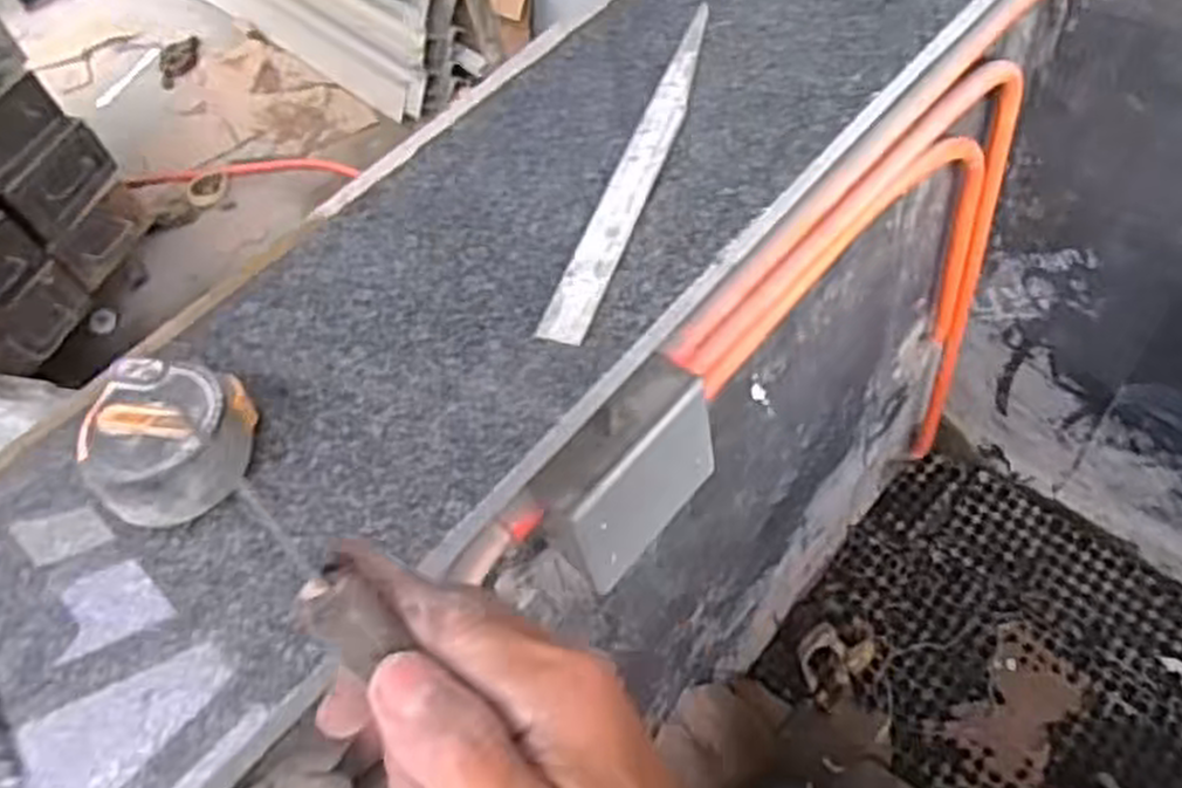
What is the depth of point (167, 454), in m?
0.420
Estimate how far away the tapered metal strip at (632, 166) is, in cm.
56.0
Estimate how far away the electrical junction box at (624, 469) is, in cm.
58.0
